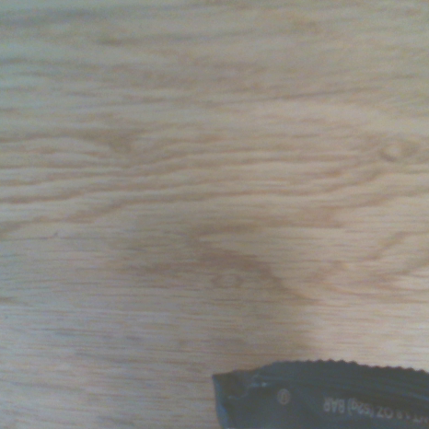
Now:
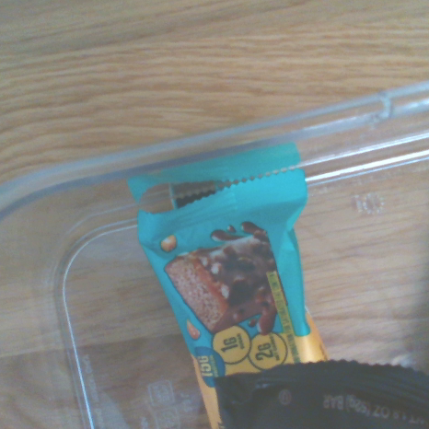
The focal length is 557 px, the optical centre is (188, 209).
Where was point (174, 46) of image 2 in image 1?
out of view
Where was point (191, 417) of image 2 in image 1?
out of view
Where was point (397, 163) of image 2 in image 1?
out of view
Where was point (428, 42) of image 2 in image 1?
out of view
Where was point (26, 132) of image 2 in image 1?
out of view
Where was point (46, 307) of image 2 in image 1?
out of view
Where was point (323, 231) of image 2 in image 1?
out of view
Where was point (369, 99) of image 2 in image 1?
out of view
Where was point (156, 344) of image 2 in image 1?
out of view
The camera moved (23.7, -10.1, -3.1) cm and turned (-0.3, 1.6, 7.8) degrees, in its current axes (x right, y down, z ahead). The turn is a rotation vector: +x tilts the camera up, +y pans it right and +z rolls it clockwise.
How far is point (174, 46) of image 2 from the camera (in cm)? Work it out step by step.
In image 1: out of view, so can't triangulate
Estimated depth ≈ 20.5 cm
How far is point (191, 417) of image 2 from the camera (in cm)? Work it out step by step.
In image 1: out of view, so can't triangulate
Estimated depth ≈ 20.7 cm
